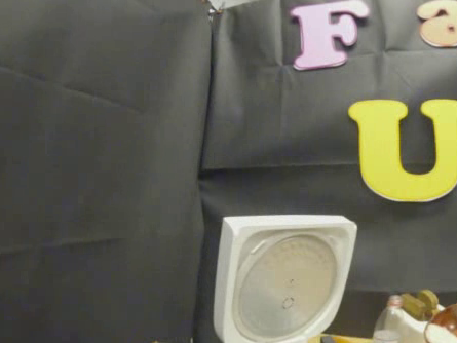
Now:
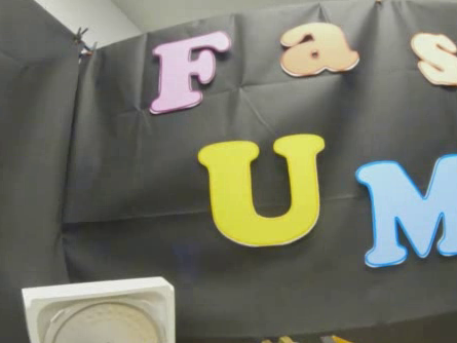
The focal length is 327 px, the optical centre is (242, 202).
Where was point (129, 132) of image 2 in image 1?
[273, 86]
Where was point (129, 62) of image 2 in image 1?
[265, 21]
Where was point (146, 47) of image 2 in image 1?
[281, 9]
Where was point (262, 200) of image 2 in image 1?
[408, 157]
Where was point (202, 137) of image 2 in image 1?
[350, 94]
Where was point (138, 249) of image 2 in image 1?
[280, 197]
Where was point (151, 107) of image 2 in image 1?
[295, 63]
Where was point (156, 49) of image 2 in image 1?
[293, 11]
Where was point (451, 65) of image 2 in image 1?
out of view
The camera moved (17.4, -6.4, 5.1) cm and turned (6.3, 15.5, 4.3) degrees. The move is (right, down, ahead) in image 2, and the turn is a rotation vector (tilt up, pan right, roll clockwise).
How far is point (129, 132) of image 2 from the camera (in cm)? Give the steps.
In image 1: (273, 86)
Lens distortion: too large to triangulate
Depth ≈ 106.9 cm
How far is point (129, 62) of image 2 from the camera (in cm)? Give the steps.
In image 1: (265, 21)
Lens distortion: too large to triangulate
Depth ≈ 115.9 cm
